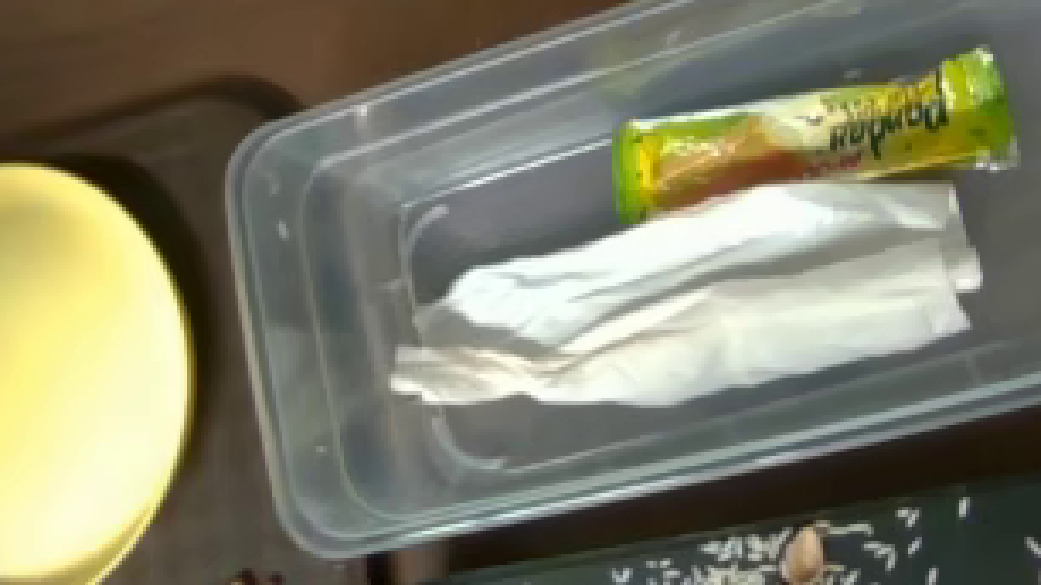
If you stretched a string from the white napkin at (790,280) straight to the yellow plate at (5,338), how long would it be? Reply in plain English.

I'd say 13.1 in.

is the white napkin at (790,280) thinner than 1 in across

no

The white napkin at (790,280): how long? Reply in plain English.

Around 7.7 in long.

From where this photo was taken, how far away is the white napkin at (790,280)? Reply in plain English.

14.1 in from the camera.

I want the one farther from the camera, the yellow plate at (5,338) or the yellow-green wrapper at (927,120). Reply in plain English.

The yellow plate is more distant.

